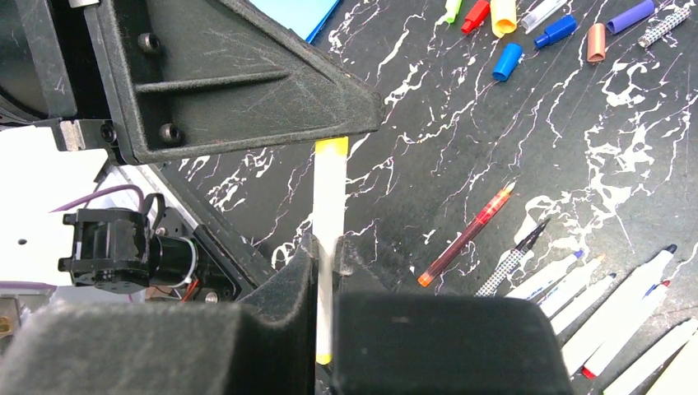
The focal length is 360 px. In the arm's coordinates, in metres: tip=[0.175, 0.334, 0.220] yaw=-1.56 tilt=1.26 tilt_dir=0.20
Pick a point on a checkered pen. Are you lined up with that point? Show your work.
Checkered pen: pixel (514, 255)
Going straight down, the gripper lands at: (449, 285)
Error right in the picture ≈ 0.057 m
Error up in the picture ≈ 0.020 m
Picture right, in the arm's axes = (cos(yaw), sin(yaw)) = (cos(-1.56), sin(-1.56)) = (0.011, -1.000)
Picture up, in the arm's axes = (-sin(yaw), cos(yaw)) = (1.000, 0.011)
Move = error right · picture right + error up · picture up = 0.057 · (0.011, -1.000) + 0.020 · (1.000, 0.011) = (0.021, -0.057) m
Goal = tip + move = (0.175, 0.334) + (0.021, -0.057) = (0.196, 0.277) m
Length of the move = √(0.021² + (-0.057)²) = 0.061 m
Lined up (within 0.02 m)? 0.061 ≥ 0.02, so no
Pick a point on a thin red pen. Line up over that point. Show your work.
Thin red pen: pixel (466, 234)
Going straight down, the gripper lands at: (449, 285)
Error right in the picture ≈ 0.020 m
Error up in the picture ≈ 0.042 m
Picture right, in the arm's axes = (cos(yaw), sin(yaw)) = (cos(-1.56), sin(-1.56)) = (0.011, -1.000)
Picture up, in the arm's axes = (-sin(yaw), cos(yaw)) = (1.000, 0.011)
Move = error right · picture right + error up · picture up = 0.020 · (0.011, -1.000) + 0.042 · (1.000, 0.011) = (0.042, -0.020) m
Goal = tip + move = (0.175, 0.334) + (0.042, -0.020) = (0.217, 0.314) m
Length of the move = √(0.042² + (-0.020)²) = 0.047 m
Lined up to begin with (within 0.02 m)? 0.047 ≥ 0.02, so no
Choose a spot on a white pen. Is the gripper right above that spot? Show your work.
White pen: pixel (329, 205)
Going straight down, the gripper lands at: (449, 285)
Error right in the picture ≈ 0.009 m, ignoring height (the point only appears left of the landing spot because of the viewpoint)
Error up in the picture ≈ 0.011 m
Picture right, in the arm's axes = (cos(yaw), sin(yaw)) = (cos(-1.56), sin(-1.56)) = (0.011, -1.000)
Picture up, in the arm's axes = (-sin(yaw), cos(yaw)) = (1.000, 0.011)
Move = error right · picture right + error up · picture up = 0.009 · (0.011, -1.000) + 0.011 · (1.000, 0.011) = (0.011, -0.009) m
Goal = tip + move = (0.175, 0.334) + (0.011, -0.009) = (0.186, 0.325) m
Length of the move = √(0.011² + (-0.009)²) = 0.014 m
Lined up (within 0.02 m)? 0.014 < 0.02, so yes
